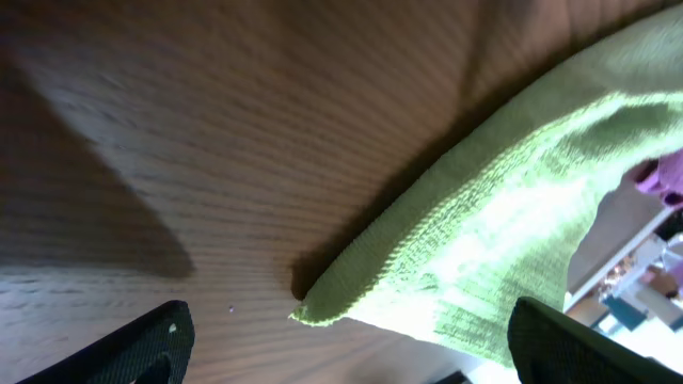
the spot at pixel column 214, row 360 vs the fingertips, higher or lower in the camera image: lower
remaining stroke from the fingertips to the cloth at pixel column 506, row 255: 0.141 m
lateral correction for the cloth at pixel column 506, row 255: right
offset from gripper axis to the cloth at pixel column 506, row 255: 0.122 m to the right, 0.084 m down
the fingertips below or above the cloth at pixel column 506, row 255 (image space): below
